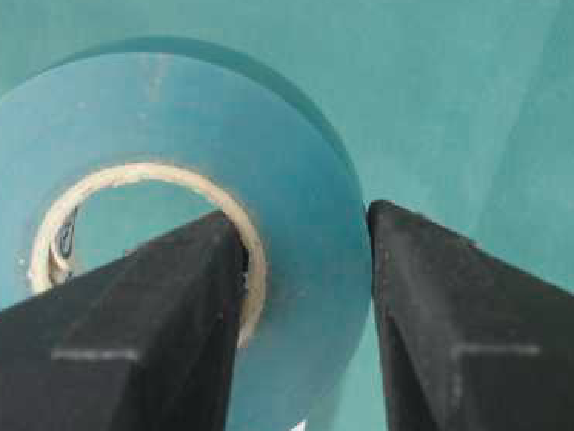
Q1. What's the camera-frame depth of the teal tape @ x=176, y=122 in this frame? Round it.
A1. Its depth is about 0.15 meters.

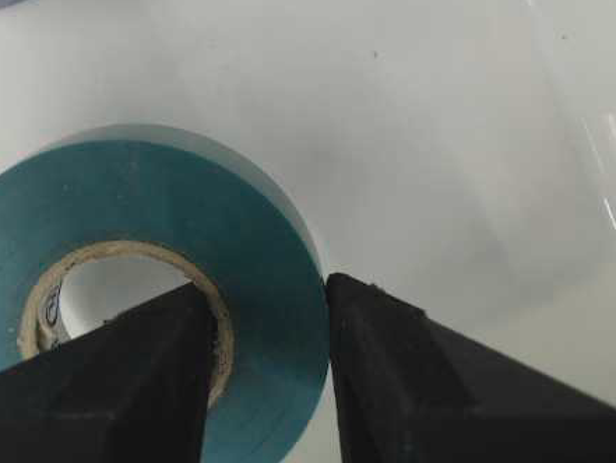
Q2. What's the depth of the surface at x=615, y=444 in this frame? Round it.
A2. Its depth is about 0.08 meters.

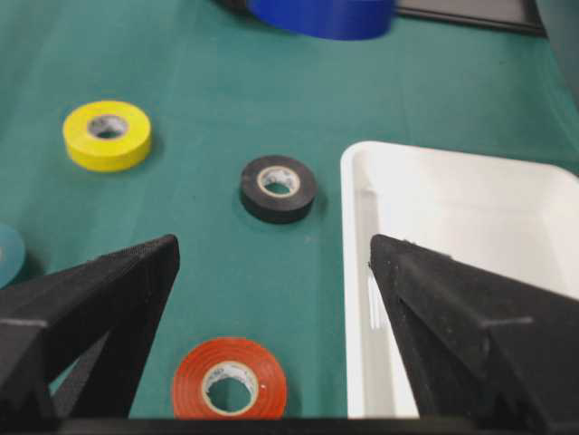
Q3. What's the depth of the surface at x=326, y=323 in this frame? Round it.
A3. Its depth is about 0.43 meters.

